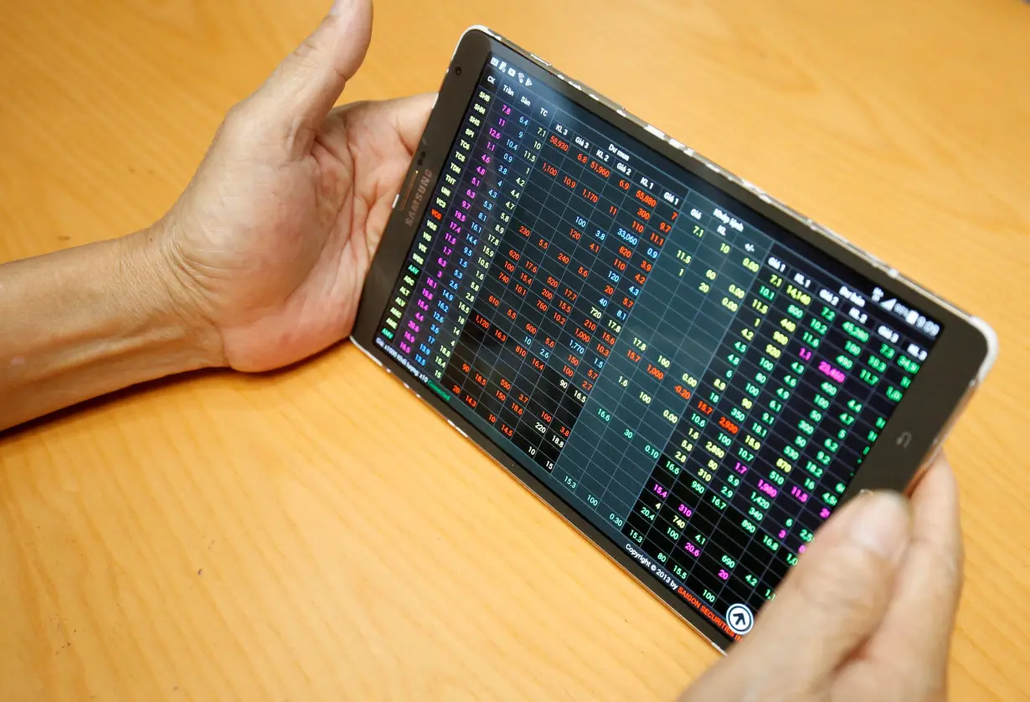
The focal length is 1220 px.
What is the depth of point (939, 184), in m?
0.47
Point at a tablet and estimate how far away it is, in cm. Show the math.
Pixel: (651, 338)
Endpoints: (409, 172), (903, 487)
Span in the image = sqrt((903 - 409)^2 + (487 - 172)^2) = 586 px
Real span ≈ 18.5 cm
Distance from the camera = focal length * real span / span in the image = 1220 * 18.5 / 586 = 38.5 cm
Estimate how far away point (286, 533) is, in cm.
40.2
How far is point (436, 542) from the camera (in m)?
0.40
